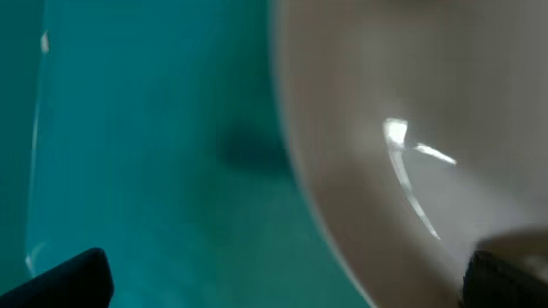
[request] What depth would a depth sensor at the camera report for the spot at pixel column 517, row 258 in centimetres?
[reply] 9.4 centimetres
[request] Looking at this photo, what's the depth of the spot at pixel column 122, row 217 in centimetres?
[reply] 15.2 centimetres
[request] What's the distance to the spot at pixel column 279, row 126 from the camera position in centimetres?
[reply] 10.9 centimetres
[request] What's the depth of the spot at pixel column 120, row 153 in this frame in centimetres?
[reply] 14.0 centimetres
